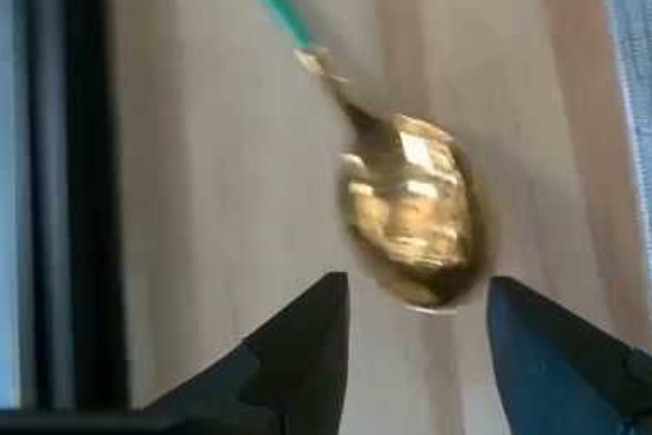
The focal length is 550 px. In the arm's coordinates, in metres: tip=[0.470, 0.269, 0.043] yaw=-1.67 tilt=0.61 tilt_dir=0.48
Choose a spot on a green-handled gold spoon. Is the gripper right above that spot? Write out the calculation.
Green-handled gold spoon: at (406, 213)
Where the gripper would land: (451, 303)
Error right in the image ~ -0.009 m
Error up in the image ~ 0.021 m
Image right, in the arm's axes = (cos(yaw), sin(yaw)) = (cos(-1.67), sin(-1.67)) = (-0.099, -0.995)
Image up, in the arm's axes = (-sin(yaw), cos(yaw)) = (0.995, -0.099)
Move = error right * image right + error up * image up = -0.009 * (-0.099, -0.995) + 0.021 * (0.995, -0.099) = (0.022, 0.007) m
Target = tip + move = (0.470, 0.269) + (0.022, 0.007) = (0.492, 0.276) m
Distance to move = sqrt(0.022**2 + 0.007**2) = 0.023 m
Lined up (within 0.02 m)? 0.023 >= 0.02, so no
